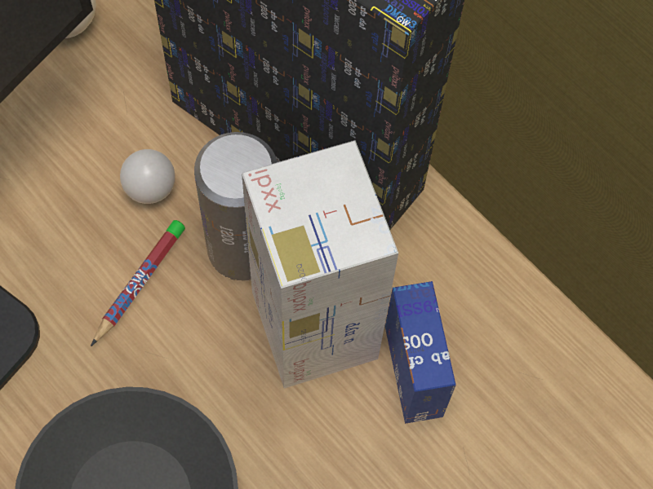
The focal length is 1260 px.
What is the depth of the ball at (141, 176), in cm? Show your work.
Real span ≈ 3.9 cm
Opposite edges: (120, 176), (175, 176)
Span in pixels = 175 - 120 = 55 px
Distance from the camera = focal length × real span / span in pixels = 1260 × 3.9 / 55 = 89.3 cm
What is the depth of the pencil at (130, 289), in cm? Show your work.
Real span ≈ 11.0 cm
Opposite edges: (90, 345), (180, 222)
Span in pixels = √((180 - 90)² + (345 - 222)²) = 152 px
Distance from the camera = focal length × real span / span in pixels = 1260 × 11.0 / 152 = 91.2 cm
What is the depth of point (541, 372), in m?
0.883
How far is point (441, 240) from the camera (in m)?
0.921
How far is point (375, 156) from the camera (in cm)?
79.9
